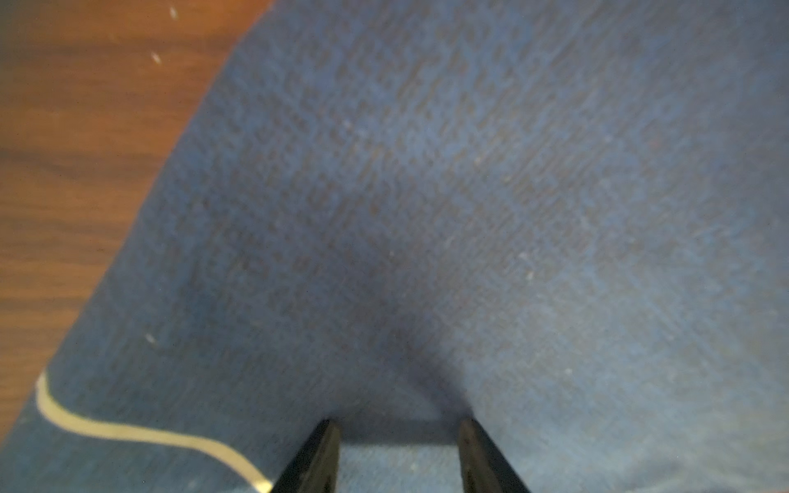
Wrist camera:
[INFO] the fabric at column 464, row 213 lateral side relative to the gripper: right
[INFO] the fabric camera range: 6.8 cm
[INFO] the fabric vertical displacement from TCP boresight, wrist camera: up 6.6 cm
